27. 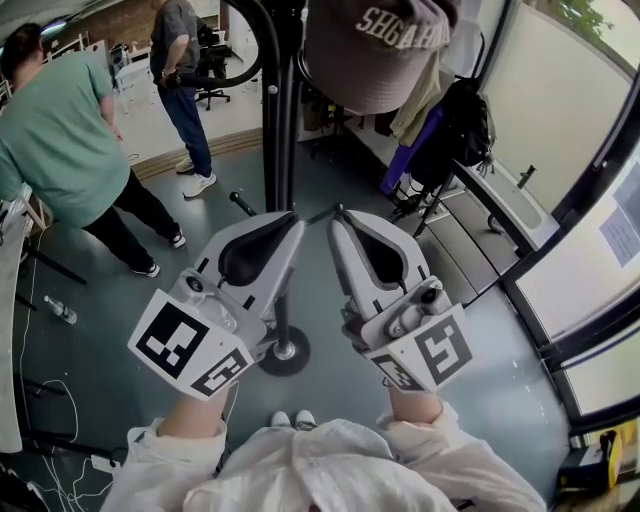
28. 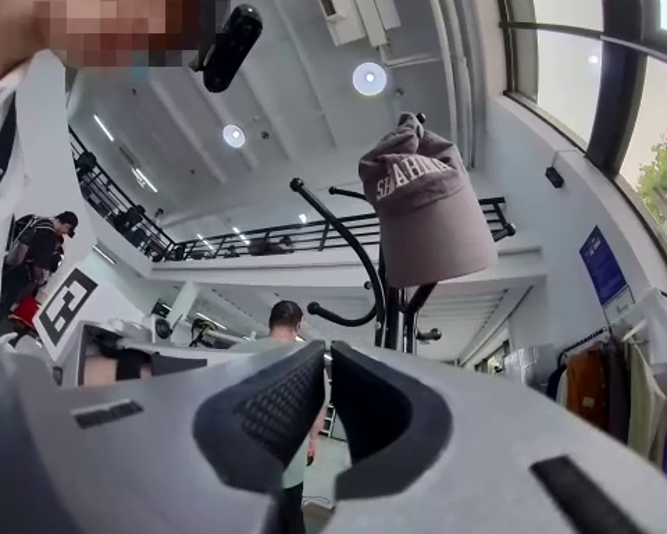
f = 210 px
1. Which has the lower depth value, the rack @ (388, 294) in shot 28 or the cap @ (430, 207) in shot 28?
When the rack @ (388, 294) in shot 28 and the cap @ (430, 207) in shot 28 are compared by distance to the camera, the closer is the cap.
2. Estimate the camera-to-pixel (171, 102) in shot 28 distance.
The camera sees pixel (171, 102) in shot 28 at a depth of 3.6 m.
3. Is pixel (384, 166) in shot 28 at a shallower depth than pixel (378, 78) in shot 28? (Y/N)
Y
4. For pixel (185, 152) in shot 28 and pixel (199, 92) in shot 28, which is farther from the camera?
Between pixel (199, 92) in shot 28 and pixel (185, 152) in shot 28, the one that lies farther from the camera is pixel (185, 152) in shot 28.
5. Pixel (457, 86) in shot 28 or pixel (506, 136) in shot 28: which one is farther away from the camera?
Of pixel (457, 86) in shot 28 and pixel (506, 136) in shot 28, the one with the larger depth is pixel (457, 86) in shot 28.
